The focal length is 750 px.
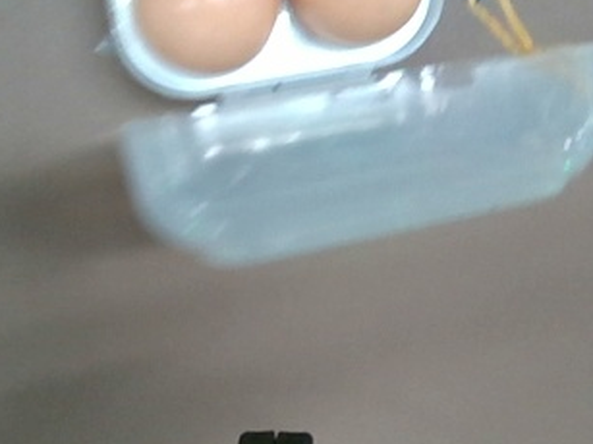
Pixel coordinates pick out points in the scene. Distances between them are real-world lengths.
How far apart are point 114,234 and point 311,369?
0.302 feet

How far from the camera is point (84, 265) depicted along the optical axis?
0.27 metres

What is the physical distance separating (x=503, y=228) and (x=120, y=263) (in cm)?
14.7

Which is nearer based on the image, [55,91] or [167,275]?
[55,91]

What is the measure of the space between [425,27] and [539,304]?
4.92 inches

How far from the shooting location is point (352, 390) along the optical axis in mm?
300

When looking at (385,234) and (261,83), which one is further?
(385,234)

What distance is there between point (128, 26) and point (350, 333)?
14.3cm

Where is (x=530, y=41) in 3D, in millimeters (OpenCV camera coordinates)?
(88, -68, 276)

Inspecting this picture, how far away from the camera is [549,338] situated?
313 millimetres

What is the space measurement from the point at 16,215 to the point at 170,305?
0.06 meters

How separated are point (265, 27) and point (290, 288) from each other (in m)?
0.11

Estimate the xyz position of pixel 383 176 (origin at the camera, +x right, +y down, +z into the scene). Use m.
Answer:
(0.030, -0.015, 0.253)

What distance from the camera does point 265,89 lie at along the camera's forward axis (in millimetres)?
234

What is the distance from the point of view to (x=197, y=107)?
0.842ft

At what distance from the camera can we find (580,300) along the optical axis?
311mm

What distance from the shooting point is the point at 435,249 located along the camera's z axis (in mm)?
292

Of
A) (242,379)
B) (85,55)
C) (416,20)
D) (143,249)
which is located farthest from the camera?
(242,379)

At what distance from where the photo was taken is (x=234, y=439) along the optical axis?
11.58 inches

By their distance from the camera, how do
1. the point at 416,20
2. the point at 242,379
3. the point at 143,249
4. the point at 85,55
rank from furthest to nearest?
the point at 242,379, the point at 143,249, the point at 85,55, the point at 416,20

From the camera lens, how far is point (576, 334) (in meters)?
0.32

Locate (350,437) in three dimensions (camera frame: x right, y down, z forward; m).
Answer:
(0.022, 0.087, 0.305)

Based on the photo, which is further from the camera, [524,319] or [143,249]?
[524,319]
